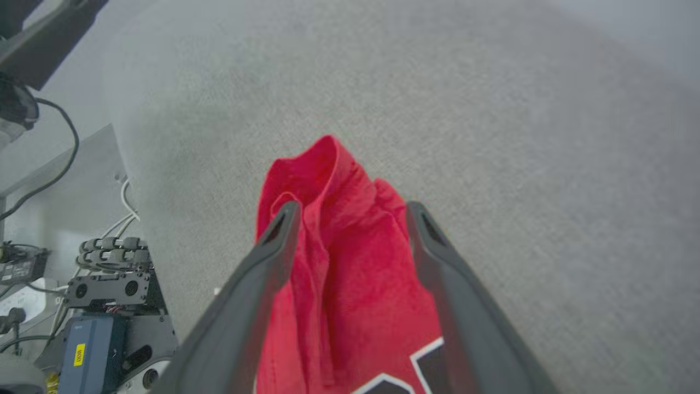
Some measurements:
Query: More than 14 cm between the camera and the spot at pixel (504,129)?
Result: Yes.
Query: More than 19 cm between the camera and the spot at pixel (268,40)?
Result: Yes.
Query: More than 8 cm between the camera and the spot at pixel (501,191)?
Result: Yes.
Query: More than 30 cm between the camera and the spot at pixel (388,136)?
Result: No.
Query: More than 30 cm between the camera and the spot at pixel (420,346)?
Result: No.
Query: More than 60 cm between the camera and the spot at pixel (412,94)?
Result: No.
